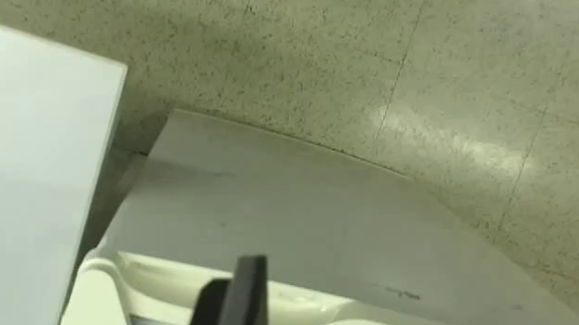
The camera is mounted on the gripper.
I need to know which of the point at (x=548, y=127) and the point at (x=74, y=58) is farther from the camera.
the point at (x=548, y=127)
Going by depth from the camera, is the point at (x=400, y=279) the nearer one relative to the point at (x=213, y=72)? Reply YES or NO.
YES
Is the point at (x=338, y=142) nearer than 6.3 ft to the camera or not? Reply YES or NO.
YES
Is the camera more than 6 ft away from the point at (x=517, y=110)? Reply YES or NO.
NO
At what distance from the camera does the point at (x=567, y=70) appear?
4.7 ft
need distance the point at (x=213, y=72) to the point at (x=548, y=127)
2.3 ft
Measure the straight-line distance from the point at (x=567, y=70) to the point at (x=400, y=279).
3.3 ft
